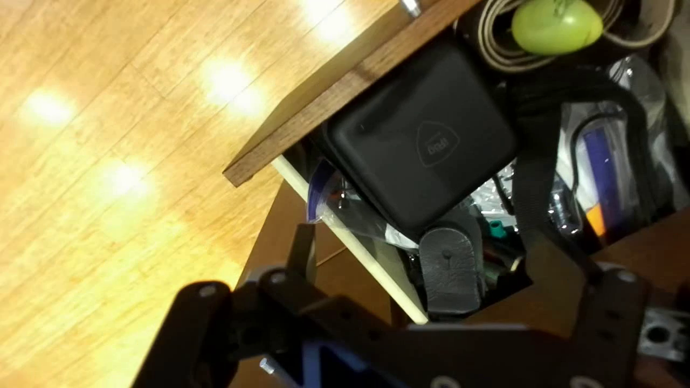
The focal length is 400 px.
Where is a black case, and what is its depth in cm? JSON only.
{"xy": [420, 113], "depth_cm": 28.7}
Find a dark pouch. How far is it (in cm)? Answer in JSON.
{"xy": [448, 274], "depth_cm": 35.7}
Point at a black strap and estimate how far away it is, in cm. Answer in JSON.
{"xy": [536, 167], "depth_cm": 31.2}
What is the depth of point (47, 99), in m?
1.288
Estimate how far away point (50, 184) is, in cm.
143.0
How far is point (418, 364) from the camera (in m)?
0.074
